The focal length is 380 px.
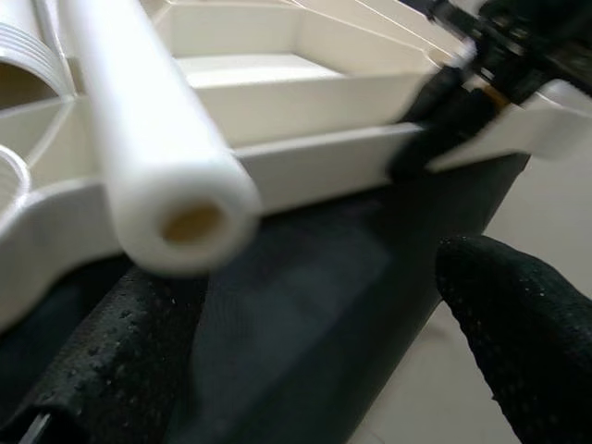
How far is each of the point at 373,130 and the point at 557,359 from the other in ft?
0.456

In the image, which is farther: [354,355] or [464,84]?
[464,84]

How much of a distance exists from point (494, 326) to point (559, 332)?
0.051 ft

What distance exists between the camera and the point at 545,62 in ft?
0.557

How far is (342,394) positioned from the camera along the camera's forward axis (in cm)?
14.3

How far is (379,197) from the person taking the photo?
0.208 metres

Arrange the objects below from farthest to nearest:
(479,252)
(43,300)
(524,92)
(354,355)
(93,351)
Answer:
(524,92)
(354,355)
(43,300)
(479,252)
(93,351)

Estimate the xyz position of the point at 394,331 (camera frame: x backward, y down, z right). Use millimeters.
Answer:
(-170, 50, 44)

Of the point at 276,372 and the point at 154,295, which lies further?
the point at 276,372

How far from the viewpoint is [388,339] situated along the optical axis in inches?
6.57

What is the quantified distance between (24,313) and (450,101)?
0.691 feet

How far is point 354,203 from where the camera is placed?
199mm

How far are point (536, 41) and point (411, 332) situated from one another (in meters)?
0.148

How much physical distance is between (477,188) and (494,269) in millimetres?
201

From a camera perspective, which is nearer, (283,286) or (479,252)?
(479,252)

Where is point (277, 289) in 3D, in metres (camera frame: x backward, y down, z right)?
(-0.151, 0.027, -0.008)

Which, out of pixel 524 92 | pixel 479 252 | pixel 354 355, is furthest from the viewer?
pixel 524 92

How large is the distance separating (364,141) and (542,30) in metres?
0.092

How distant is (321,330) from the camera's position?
0.473ft

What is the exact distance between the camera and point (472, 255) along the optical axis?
86mm

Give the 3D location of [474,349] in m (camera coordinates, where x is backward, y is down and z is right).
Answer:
(-0.084, 0.029, 0.040)

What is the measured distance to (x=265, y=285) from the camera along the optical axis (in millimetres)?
151

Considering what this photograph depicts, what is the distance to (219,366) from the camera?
4.94 inches
